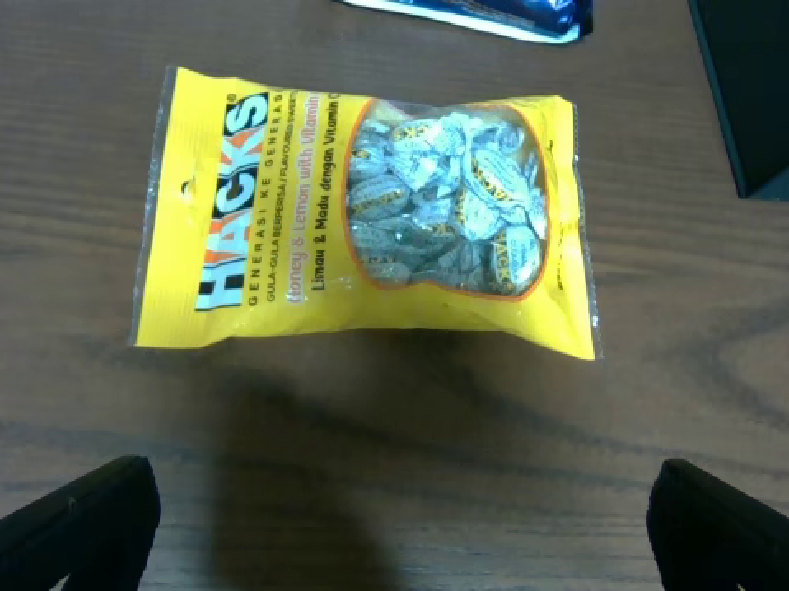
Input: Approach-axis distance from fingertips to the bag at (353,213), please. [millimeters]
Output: Looks like 109 mm.
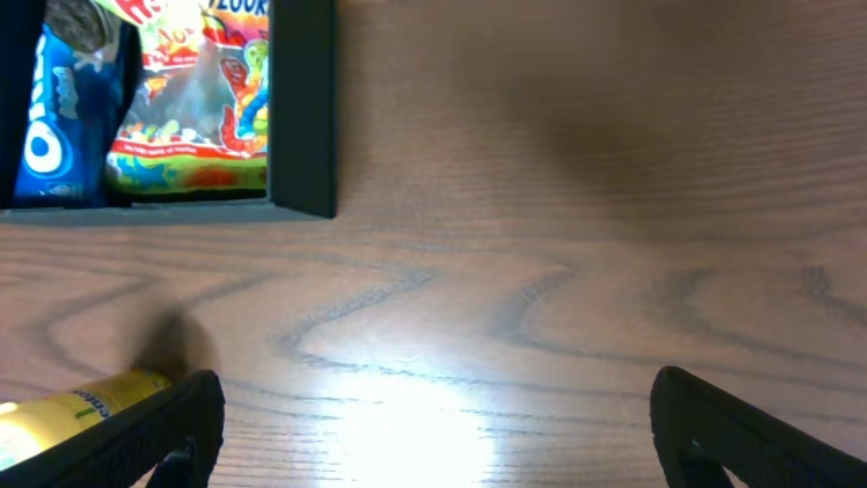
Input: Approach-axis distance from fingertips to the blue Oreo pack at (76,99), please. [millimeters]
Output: Looks like 203 mm.
